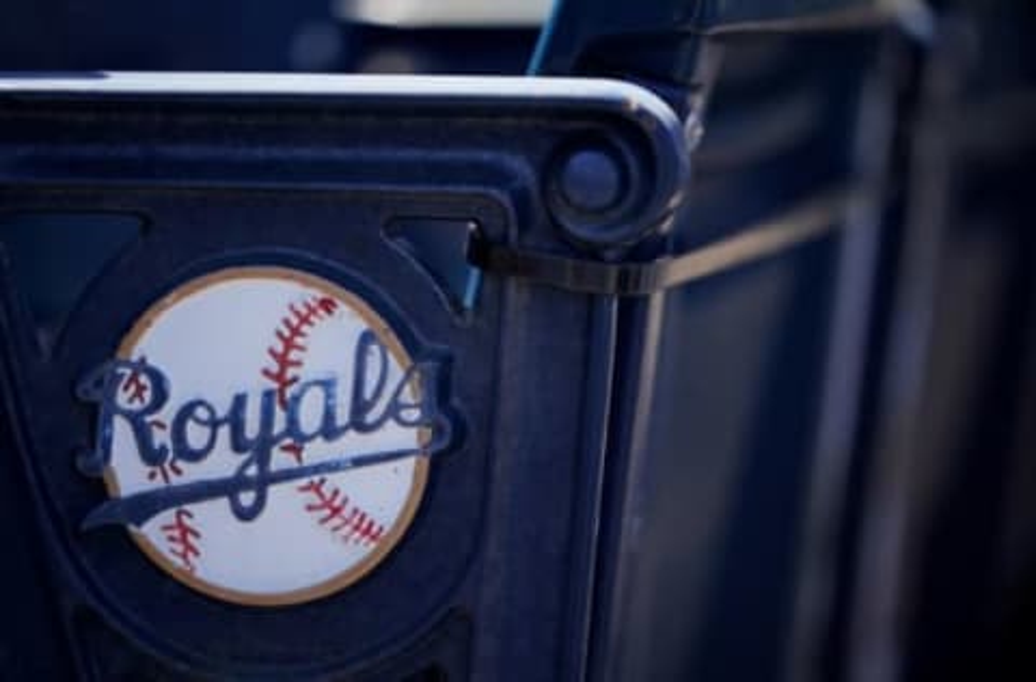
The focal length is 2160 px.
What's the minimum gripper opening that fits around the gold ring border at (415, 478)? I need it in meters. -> About 0.125 meters
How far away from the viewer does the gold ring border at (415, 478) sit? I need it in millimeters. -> About 778 millimeters
